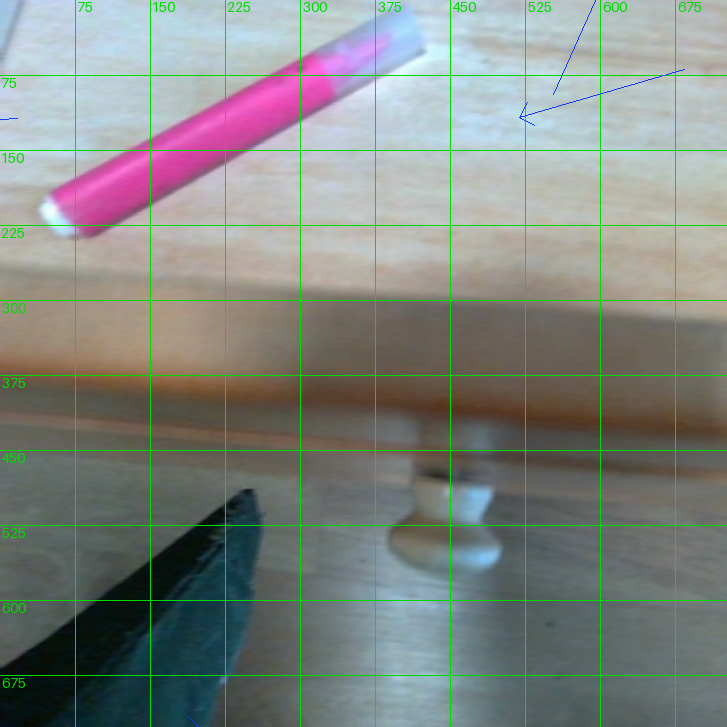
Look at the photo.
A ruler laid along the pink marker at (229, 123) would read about 13.0 cm.
